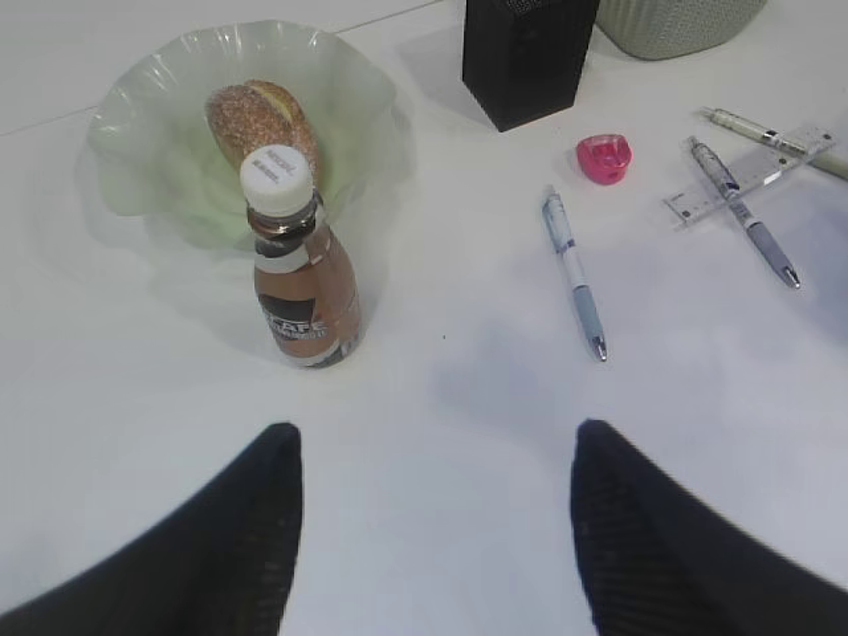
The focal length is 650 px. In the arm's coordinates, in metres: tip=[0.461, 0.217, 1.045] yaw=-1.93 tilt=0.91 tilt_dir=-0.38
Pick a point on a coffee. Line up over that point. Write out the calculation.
Coffee: pixel (298, 273)
Spot straight below the gripper: (415, 614)
Gap right in the picture ~ -0.065 m
Gap up in the picture ~ 0.150 m
Picture right, in the arm's axes = (cos(yaw), sin(yaw)) = (cos(-1.93), sin(-1.93)) = (-0.352, -0.936)
Picture up, in the arm's axes = (-sin(yaw), cos(yaw)) = (0.936, -0.352)
Move = gap right * picture right + gap up * picture up = -0.065 * (-0.352, -0.936) + 0.150 * (0.936, -0.352) = (0.163, 0.008) m
New position = tip + move = (0.461, 0.217) + (0.163, 0.008) = (0.624, 0.225) m
Length of the move = sqrt(0.163**2 + 0.008**2) = 0.163 m
Lined up before the move (within 0.02 m)? 0.163 >= 0.02, so no
